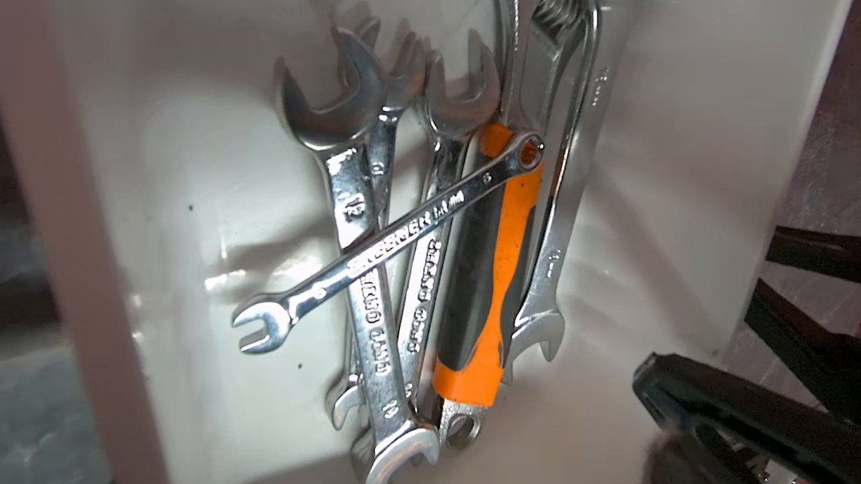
Wrist image vertical direction from the gripper's centerline for the small wrench at 386,244:
up
tool tip to the small wrench at 386,244 along axis:
5 centimeters
lateral correction for the small wrench at 386,244:
left: 1 centimeter
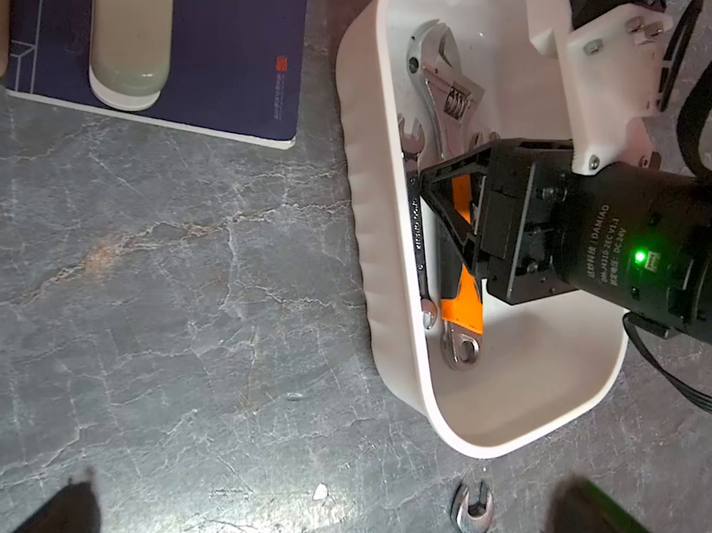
tool tip to the white box at 370,255 along axis:
17 centimeters
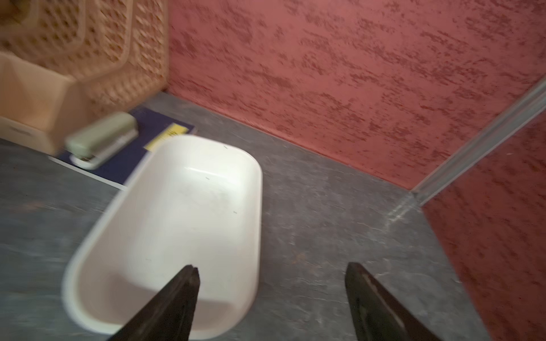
tool tip to the storage box at 177,221 along axis:
16 centimeters
